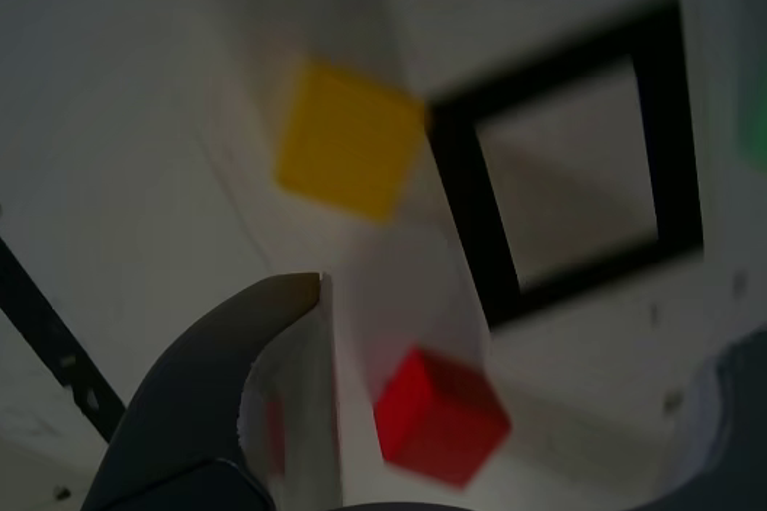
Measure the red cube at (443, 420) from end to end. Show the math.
Real size ≈ 5.7 cm
Edge pixels: (382, 393), (498, 445)
Apparent size = √((498 − 382)² + (445 − 393)²) = 127 px
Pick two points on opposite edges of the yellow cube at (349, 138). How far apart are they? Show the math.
Real size ≈ 4.0 cm
Edge pixels: (327, 203), (370, 79)
Apparent size = √((370 − 327)² + (203 − 79)²) = 131 px
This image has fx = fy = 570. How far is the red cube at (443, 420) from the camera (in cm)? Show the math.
Depth = focal length × real size / apparent size = 570 × 5.7 / 127 = 25.6 cm
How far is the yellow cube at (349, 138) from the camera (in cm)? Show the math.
Depth = focal length × real size / apparent size = 570 × 4.0 / 131 = 17.4 cm
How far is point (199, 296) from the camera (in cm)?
24.3
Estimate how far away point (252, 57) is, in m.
0.201
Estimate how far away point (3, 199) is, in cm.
22.0
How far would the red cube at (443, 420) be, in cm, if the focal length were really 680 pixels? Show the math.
Depth = focal length × real size / apparent size = 680 × 5.7 / 127 = 30.5 cm
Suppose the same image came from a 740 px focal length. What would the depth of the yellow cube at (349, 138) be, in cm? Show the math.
Depth = focal length × real size / apparent size = 740 × 4.0 / 131 = 22.6 cm
